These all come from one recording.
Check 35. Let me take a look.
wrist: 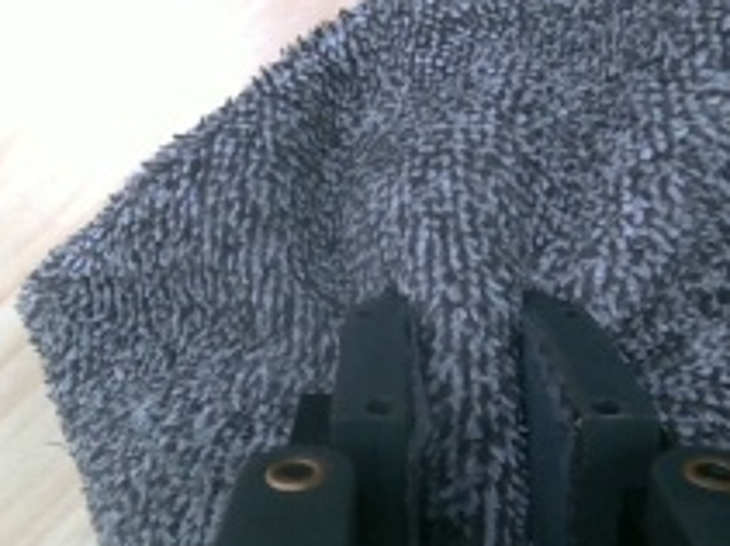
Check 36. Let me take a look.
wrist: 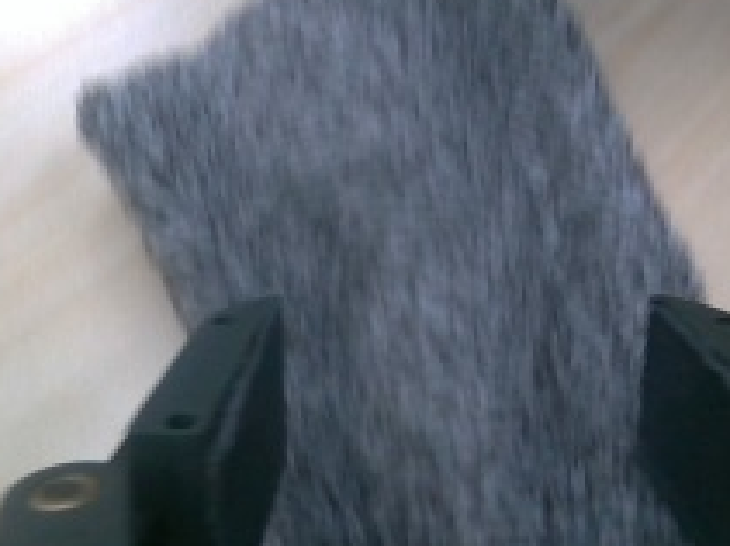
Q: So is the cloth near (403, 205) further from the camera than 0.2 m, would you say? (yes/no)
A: No
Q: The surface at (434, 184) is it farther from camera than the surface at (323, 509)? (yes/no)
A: Yes
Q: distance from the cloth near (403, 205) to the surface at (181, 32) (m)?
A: About 0.09 m
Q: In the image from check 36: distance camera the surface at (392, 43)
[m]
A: About 0.16 m
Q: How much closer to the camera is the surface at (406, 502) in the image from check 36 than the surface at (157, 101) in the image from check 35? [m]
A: 0.10 m
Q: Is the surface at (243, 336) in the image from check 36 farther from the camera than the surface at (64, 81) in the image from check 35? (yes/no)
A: No
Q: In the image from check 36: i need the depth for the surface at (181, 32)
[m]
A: About 0.19 m
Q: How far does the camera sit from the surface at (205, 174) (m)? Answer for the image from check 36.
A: About 0.13 m
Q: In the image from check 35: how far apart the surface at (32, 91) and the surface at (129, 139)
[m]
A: About 0.04 m
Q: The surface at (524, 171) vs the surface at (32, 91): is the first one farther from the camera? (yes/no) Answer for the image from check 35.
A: No
